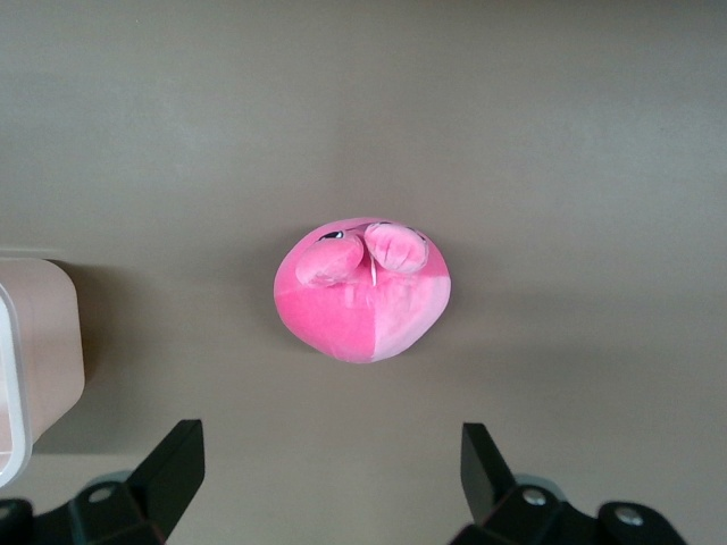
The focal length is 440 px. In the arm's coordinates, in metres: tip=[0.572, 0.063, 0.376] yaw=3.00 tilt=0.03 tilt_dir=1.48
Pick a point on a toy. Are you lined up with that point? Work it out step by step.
Toy: pixel (361, 288)
Where the gripper would land: (351, 303)
Error right in the picture ≈ 0.010 m
Error up in the picture ≈ 0.014 m
Picture right, in the arm's axes = (cos(yaw), sin(yaw)) = (cos(3.00), sin(3.00)) = (-0.990, 0.141)
Picture up, in the arm's axes = (-sin(yaw), cos(yaw)) = (-0.141, -0.990)
Move = error right × picture right + error up × picture up = 0.010 × (-0.990, 0.141) + 0.014 × (-0.141, -0.990) = (-0.012, -0.012) m
New position = tip + move = (0.572, 0.063) + (-0.012, -0.012) = (0.560, 0.051) m
Distance to move = √((-0.012)² + (-0.012)²) = 0.017 m
Lined up (within 0.02 m)? 0.017 < 0.02, so yes
